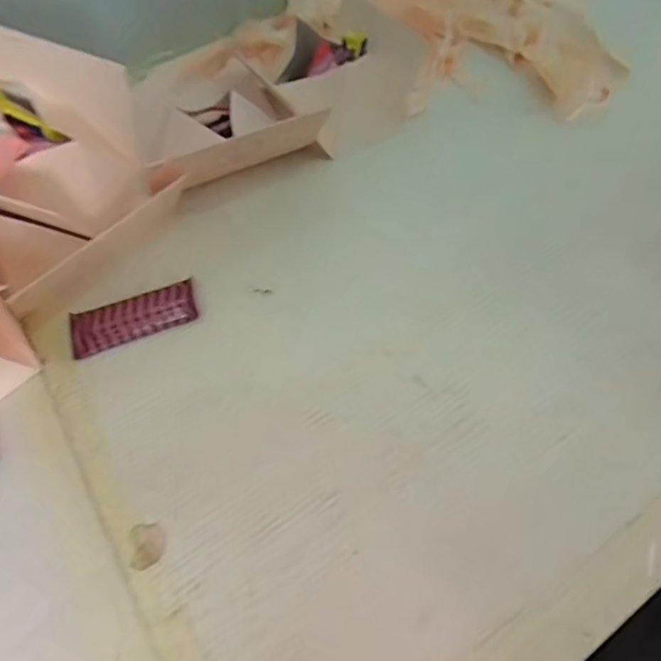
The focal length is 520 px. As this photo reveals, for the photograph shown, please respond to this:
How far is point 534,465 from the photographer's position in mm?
325

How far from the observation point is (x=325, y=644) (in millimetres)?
276

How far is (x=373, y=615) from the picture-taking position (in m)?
0.284

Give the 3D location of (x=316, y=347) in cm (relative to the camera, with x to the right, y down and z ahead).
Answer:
(-1.0, 1.3, 38.8)

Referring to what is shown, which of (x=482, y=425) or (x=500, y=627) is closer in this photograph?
(x=500, y=627)

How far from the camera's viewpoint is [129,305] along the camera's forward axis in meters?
0.404

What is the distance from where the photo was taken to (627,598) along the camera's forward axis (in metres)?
0.280

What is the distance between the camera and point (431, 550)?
30.0cm

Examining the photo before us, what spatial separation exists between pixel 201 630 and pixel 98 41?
2.291 feet

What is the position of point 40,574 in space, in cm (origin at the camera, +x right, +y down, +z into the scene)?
(-17.2, 14.5, 30.8)

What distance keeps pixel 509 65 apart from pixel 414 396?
44.5 centimetres

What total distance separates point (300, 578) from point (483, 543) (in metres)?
0.108

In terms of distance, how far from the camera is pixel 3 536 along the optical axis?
321mm

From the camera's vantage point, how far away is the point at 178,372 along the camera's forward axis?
0.377 metres

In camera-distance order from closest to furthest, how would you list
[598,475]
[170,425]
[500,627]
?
[500,627] < [598,475] < [170,425]

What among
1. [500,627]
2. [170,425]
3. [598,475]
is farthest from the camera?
[170,425]

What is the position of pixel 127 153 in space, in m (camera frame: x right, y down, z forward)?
(-0.160, -0.140, 0.408)

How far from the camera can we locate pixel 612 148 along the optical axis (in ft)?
2.202

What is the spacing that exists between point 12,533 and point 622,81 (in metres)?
0.692

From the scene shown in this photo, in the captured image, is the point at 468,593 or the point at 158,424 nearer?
the point at 468,593

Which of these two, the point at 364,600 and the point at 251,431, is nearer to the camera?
the point at 364,600

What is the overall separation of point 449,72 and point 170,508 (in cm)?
53.8

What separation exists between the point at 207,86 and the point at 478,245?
0.369m
